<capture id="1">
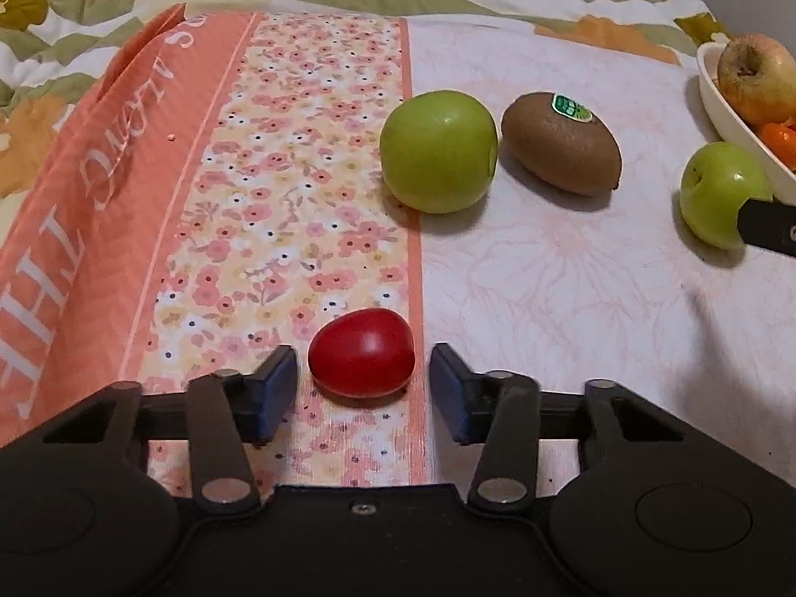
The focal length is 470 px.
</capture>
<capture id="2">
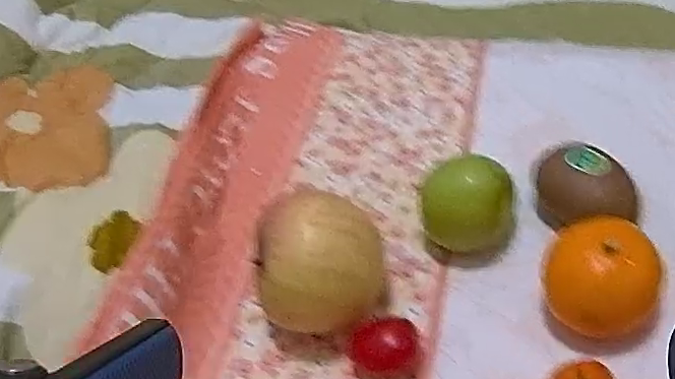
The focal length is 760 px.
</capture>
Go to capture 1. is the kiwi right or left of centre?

right

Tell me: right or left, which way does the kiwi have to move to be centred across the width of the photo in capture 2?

left

